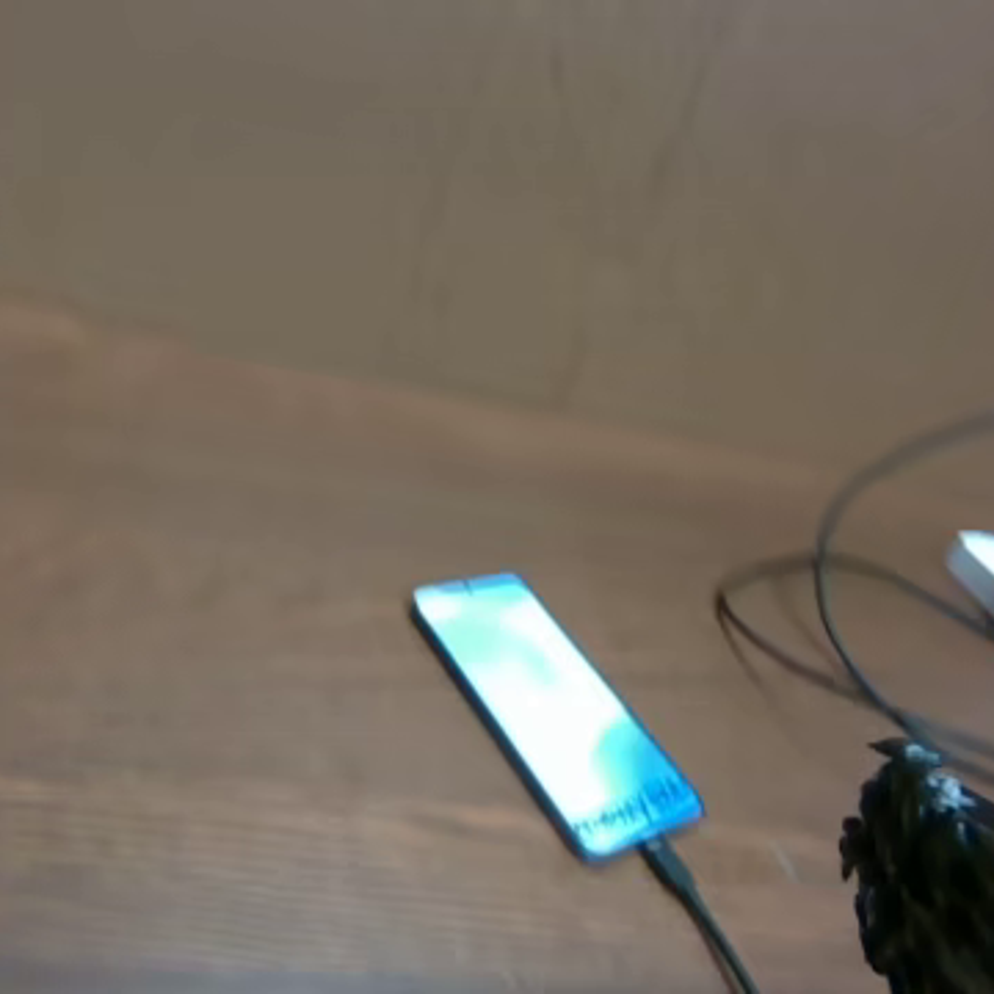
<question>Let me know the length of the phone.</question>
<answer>Around 0.157 m.</answer>
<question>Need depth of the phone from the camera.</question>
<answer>Around 0.395 m.</answer>
